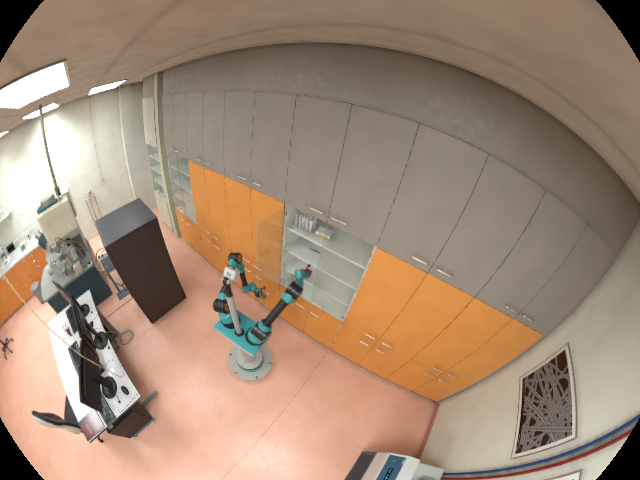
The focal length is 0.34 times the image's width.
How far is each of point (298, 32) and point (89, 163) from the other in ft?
15.83

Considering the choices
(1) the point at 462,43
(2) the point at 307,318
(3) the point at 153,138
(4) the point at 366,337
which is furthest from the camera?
(3) the point at 153,138

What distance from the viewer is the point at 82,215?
2696 millimetres

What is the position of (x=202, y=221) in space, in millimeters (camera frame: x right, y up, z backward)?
(-1614, 254, -2731)

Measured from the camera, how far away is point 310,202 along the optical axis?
1601 millimetres

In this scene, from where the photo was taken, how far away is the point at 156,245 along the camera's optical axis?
1997mm

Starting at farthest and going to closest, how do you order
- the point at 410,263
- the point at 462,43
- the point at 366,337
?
1. the point at 366,337
2. the point at 410,263
3. the point at 462,43

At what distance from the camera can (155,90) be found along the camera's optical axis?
6.653ft

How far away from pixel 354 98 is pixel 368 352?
7.571 ft

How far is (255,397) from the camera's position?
194.2 centimetres

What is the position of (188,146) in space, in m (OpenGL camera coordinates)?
(-1.568, 1.115, -2.144)

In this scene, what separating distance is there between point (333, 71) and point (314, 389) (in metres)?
2.94

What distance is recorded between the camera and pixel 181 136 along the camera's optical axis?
7.026 feet

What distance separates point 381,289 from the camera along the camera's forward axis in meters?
1.63

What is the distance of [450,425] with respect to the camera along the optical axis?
1.44 metres

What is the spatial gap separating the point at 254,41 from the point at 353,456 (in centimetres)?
374.9

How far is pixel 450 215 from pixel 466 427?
2.00 m

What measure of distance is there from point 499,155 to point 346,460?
2900 millimetres

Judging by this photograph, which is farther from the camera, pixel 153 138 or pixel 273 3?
pixel 153 138

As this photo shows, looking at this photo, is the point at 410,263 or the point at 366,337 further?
the point at 366,337

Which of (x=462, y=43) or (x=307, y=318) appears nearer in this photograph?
(x=462, y=43)

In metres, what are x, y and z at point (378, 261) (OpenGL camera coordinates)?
(0.416, -0.153, -1.526)

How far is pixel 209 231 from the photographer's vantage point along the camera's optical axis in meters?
2.74
